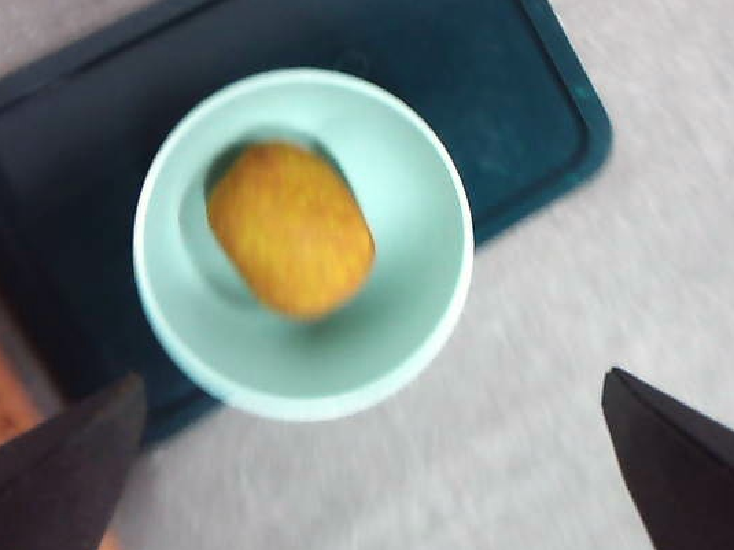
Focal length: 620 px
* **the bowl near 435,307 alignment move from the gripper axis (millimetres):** right 22 and down 39
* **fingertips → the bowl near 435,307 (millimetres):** 120
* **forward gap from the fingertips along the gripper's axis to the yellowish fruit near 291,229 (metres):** 0.12
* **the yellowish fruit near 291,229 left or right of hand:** left
